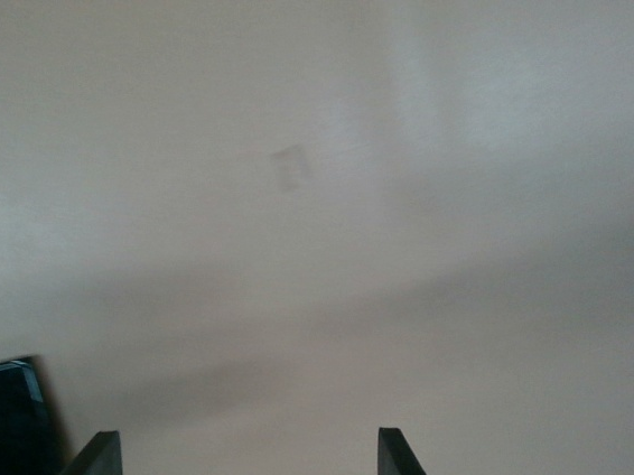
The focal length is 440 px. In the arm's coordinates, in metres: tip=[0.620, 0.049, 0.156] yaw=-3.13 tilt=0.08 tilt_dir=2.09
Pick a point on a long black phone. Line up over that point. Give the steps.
Long black phone: pixel (5, 441)
Where the gripper would land: (256, 322)
Offset right in the image ≈ -0.188 m
Offset up in the image ≈ -0.083 m
Image right, in the arm's axes = (cos(yaw), sin(yaw)) = (cos(-3.13), sin(-3.13)) = (-1.000, -0.012)
Image up, in the arm's axes = (-sin(yaw), cos(yaw)) = (0.012, -1.000)
Move = offset right × image right + offset up × image up = -0.188 × (-1.000, -0.012) + (-0.083) × (0.012, -1.000) = (0.187, 0.085) m
Goal = tip + move = (0.620, 0.049) + (0.187, 0.085) = (0.807, 0.134) m
Length of the move = √(0.187² + 0.085²) = 0.205 m
Already lined up (within 0.02 m)? 0.205 ≥ 0.02, so no
